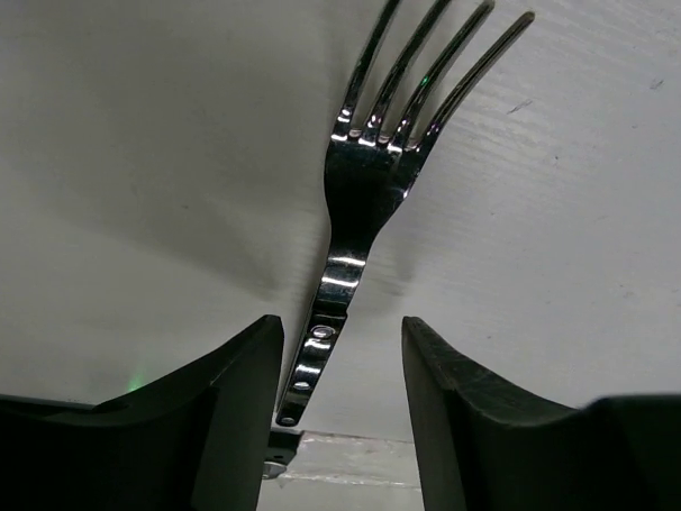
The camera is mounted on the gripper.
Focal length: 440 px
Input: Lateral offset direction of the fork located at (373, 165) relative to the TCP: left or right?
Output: Right for the fork located at (373, 165).
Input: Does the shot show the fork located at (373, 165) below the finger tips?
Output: No.
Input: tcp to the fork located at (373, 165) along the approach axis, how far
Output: 0.8 centimeters or so.
